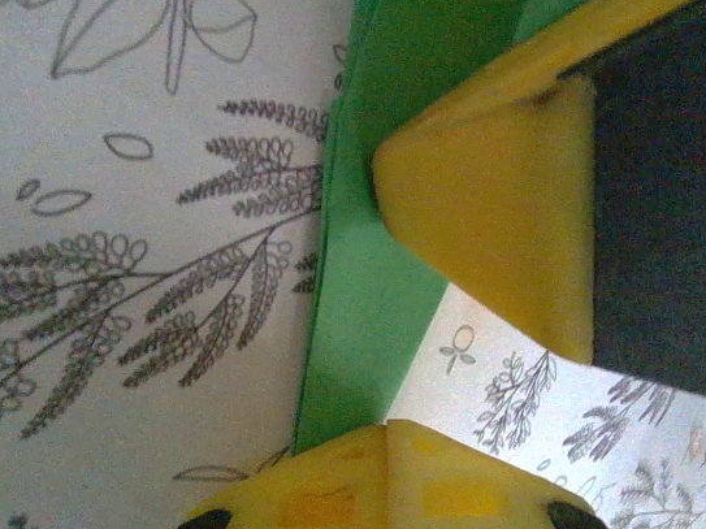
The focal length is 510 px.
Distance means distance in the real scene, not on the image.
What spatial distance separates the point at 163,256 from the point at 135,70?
0.023 m

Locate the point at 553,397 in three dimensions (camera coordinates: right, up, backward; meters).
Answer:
(0.051, -0.034, -0.127)

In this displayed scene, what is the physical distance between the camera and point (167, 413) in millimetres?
73

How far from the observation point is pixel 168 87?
0.215ft

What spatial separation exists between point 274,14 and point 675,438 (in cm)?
19.3

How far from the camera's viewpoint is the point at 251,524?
0.201 ft

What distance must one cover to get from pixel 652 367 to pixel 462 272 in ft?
0.088

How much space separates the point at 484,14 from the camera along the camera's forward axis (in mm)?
88

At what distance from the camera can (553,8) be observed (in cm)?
9.7

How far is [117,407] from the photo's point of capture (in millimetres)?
69

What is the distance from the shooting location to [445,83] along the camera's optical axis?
0.283 feet

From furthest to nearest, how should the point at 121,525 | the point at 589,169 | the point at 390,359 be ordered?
1. the point at 390,359
2. the point at 121,525
3. the point at 589,169

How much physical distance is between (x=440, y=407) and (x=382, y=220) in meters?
0.044

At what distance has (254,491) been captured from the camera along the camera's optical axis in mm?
69

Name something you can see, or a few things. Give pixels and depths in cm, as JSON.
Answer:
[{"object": "counter", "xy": [129, 342], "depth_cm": 6.8}, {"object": "green plane", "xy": [372, 277], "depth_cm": 8.7}]

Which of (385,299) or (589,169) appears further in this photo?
(385,299)

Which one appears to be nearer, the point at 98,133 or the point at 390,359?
the point at 98,133

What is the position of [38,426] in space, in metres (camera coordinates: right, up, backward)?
(-0.039, -0.020, -0.064)
